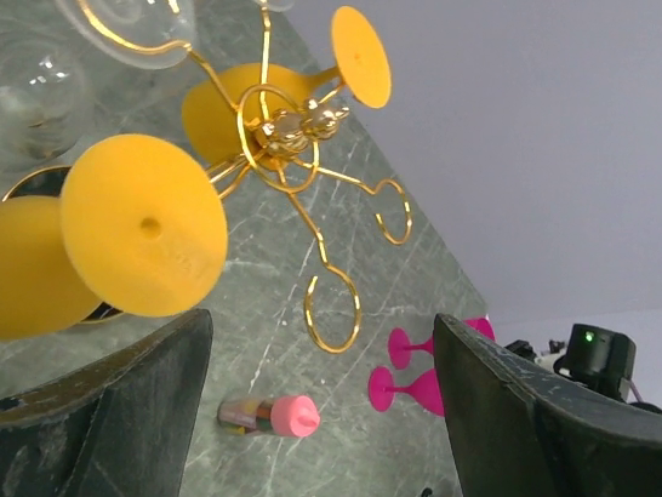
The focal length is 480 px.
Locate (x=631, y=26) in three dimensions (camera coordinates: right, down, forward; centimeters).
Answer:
(40.9, -30.3, 65.4)

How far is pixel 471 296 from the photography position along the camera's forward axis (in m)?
1.161

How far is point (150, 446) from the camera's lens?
9.8 centimetres

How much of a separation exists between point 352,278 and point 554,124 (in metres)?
0.424

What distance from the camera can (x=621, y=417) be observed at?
2.74 inches

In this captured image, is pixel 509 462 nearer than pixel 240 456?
Yes

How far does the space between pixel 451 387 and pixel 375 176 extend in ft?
2.698

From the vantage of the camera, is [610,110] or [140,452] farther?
[610,110]

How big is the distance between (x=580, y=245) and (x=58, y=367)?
0.940 metres

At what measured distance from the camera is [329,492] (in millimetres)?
659

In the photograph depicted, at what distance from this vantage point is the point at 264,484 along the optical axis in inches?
22.76

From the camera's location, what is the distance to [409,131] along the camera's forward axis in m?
0.901

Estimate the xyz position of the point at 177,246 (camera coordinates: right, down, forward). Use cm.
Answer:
(-6.5, -0.1, 20.1)

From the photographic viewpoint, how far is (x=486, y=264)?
3.621 ft

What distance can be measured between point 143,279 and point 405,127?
2.570 ft

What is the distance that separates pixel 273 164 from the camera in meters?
0.289

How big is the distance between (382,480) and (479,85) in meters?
0.666

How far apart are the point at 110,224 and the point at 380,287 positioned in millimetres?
709

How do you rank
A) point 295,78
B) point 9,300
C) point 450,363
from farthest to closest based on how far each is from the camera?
point 295,78 → point 9,300 → point 450,363

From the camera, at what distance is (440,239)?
3.573 ft

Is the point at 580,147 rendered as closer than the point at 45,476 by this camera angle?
No

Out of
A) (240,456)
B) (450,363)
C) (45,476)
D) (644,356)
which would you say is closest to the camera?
(45,476)

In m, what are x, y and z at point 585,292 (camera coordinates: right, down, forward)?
(0.570, 0.100, 1.061)
